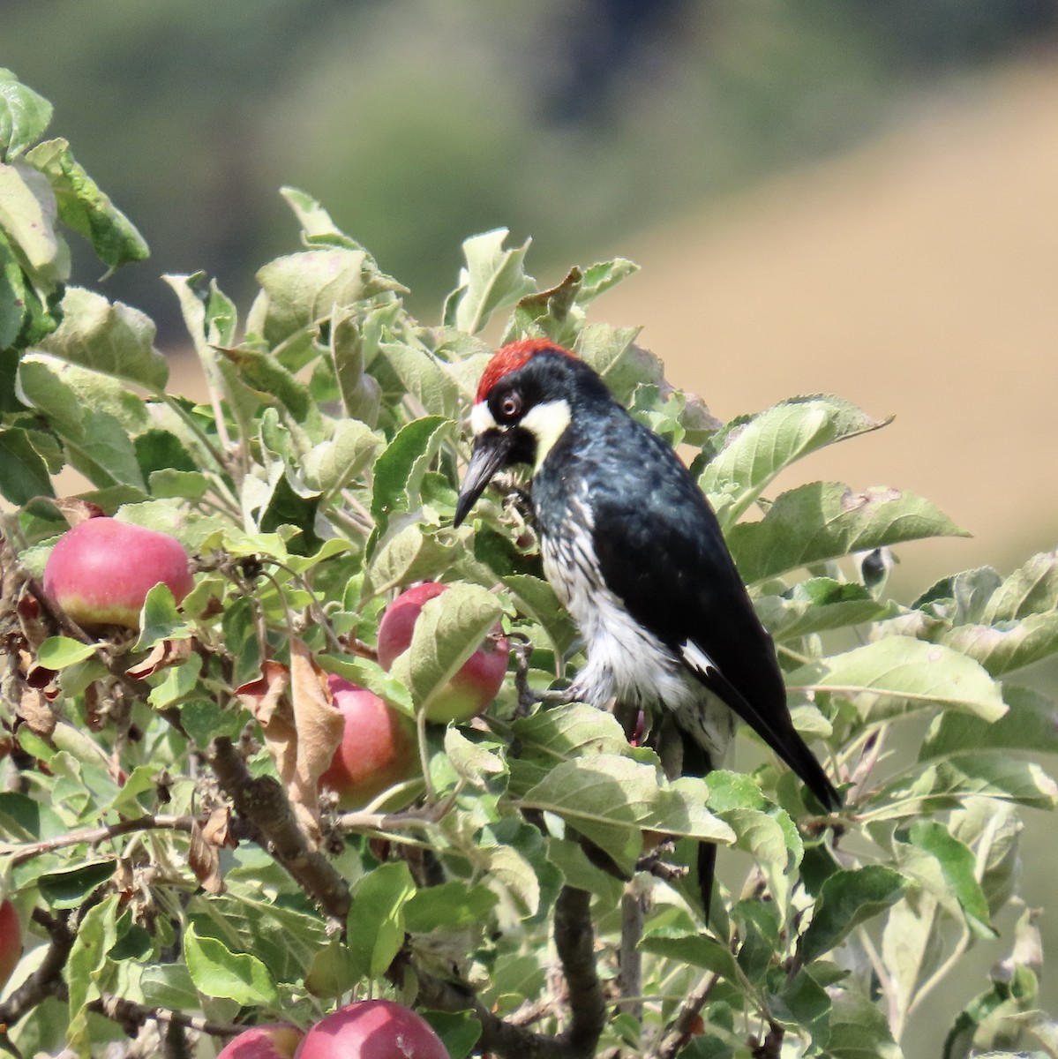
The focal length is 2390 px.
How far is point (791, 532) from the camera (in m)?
0.726
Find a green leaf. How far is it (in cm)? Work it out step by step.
Location: (831, 526)
Endpoints: (730, 545), (937, 509)
Size in pixels = √((937 − 730)² + (545 − 509)²) = 210 px
Physical size ≈ 6.4 cm
Depth = focal length × physical size ÷ size in pixels = 2390 × 6.4 ÷ 210 = 72.8 cm
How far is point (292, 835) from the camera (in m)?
0.609
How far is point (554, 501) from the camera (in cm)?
92.4
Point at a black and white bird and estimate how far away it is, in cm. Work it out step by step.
Location: (634, 559)
Endpoints: (502, 351), (829, 809)
Size in pixels = √((829 − 502)² + (809 − 351)²) = 563 px
Physical size ≈ 21.0 cm
Depth = focal length × physical size ÷ size in pixels = 2390 × 21.0 ÷ 563 = 89.1 cm
